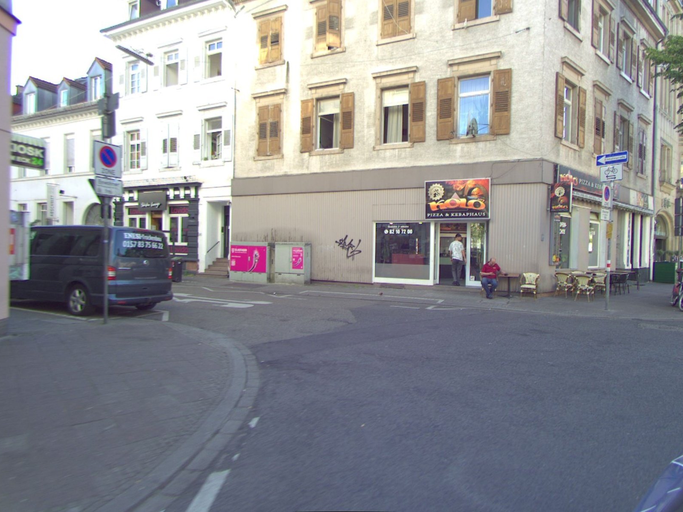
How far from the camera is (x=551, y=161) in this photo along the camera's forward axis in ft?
44.1

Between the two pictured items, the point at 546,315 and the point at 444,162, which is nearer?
the point at 546,315

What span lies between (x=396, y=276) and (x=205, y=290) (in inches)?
265

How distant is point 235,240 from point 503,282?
10.8 metres

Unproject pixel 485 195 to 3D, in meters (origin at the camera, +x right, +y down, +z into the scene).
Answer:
(4.71, -1.91, 13.86)

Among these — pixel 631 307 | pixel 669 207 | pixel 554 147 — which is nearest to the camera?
pixel 631 307

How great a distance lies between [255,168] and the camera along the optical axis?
18366 mm

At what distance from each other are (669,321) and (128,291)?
39.1ft

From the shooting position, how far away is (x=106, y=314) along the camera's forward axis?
29.9 feet

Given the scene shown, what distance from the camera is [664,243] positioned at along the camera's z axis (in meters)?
25.1

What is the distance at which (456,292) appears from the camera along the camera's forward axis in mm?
14268

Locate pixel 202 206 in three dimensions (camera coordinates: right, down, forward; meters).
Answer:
(-6.57, -2.27, 20.08)

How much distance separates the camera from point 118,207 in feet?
74.3

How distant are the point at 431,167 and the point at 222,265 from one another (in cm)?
1062

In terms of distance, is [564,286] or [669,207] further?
[669,207]

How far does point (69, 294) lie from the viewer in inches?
356

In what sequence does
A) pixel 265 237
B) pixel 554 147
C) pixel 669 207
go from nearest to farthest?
pixel 554 147, pixel 265 237, pixel 669 207

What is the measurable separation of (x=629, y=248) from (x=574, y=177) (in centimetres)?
728

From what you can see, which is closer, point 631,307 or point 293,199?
point 631,307

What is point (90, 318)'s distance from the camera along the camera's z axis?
829cm

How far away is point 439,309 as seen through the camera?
11.0 meters

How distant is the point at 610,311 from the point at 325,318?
7.48 metres

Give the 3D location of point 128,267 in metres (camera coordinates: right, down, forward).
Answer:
(-4.50, 0.23, 9.00)
